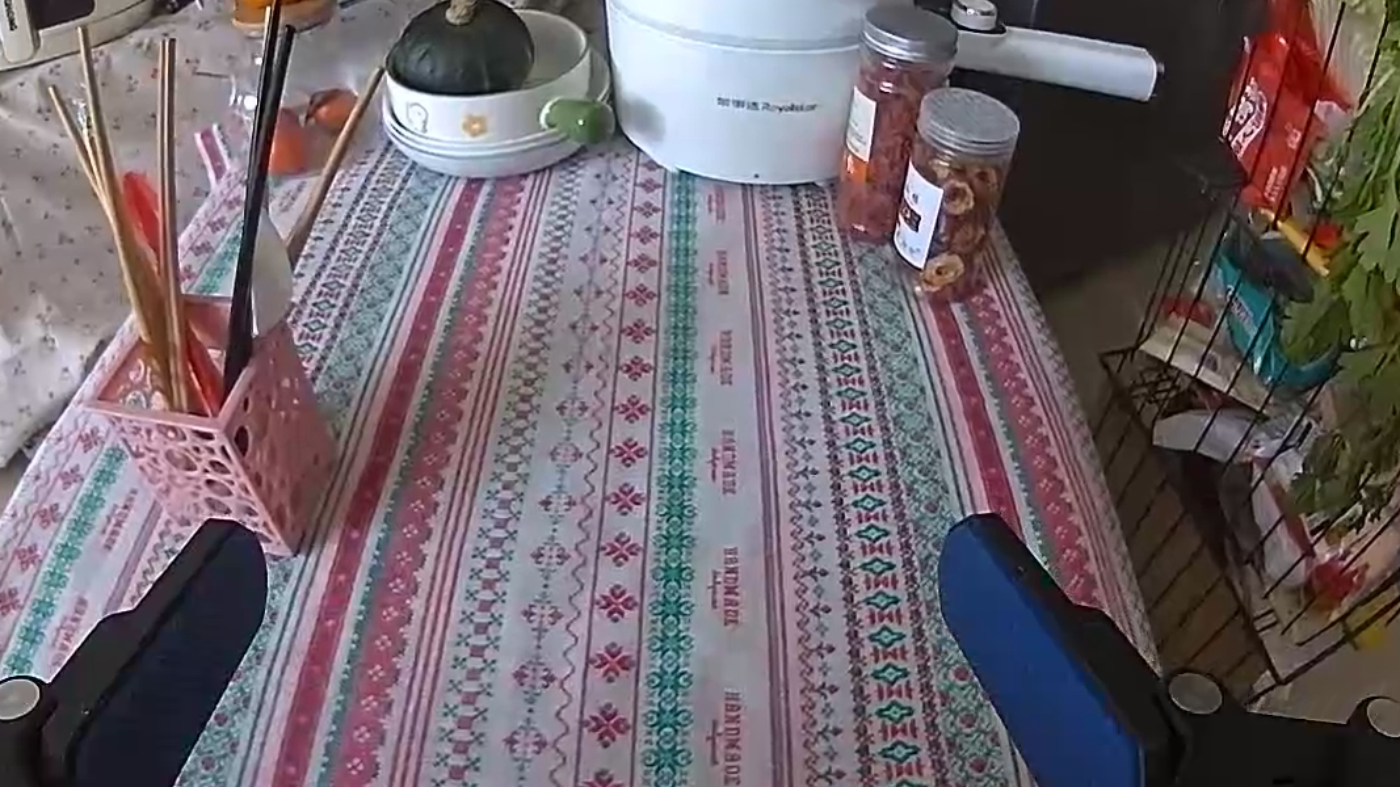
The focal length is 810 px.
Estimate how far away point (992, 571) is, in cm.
9.2
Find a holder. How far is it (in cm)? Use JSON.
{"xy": [255, 462], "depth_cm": 31.1}
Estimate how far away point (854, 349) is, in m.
0.438
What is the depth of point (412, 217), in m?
0.539
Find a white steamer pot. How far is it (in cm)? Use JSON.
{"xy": [735, 0], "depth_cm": 44.8}
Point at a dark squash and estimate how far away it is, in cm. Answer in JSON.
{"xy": [473, 42], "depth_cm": 52.9}
